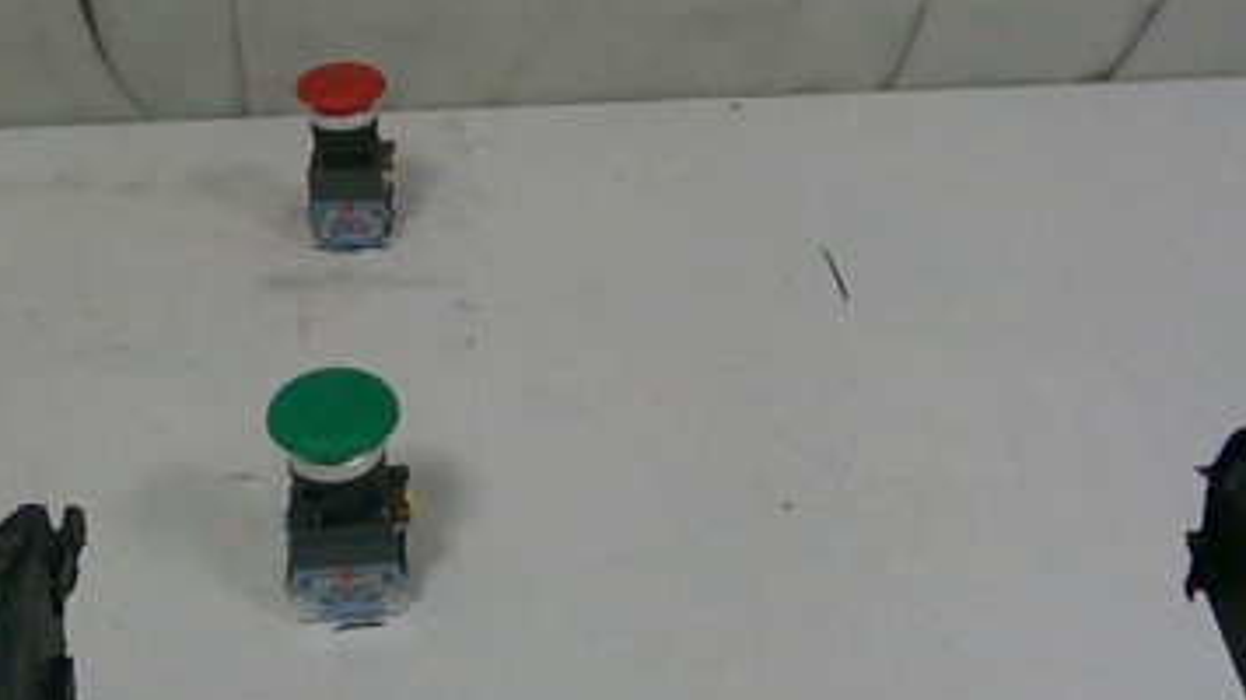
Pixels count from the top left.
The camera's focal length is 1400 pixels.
Set the gripper width for the green-capped button seen at (330,418): how wide is it in meters?
=> 0.04
From the camera, how far is the green-capped button seen at (330,418) in meters?
=> 0.40
Kindly provide the distance between the green-capped button seen at (330,418) and the red-capped button seen at (337,92). (Unit: meters)
=> 0.21
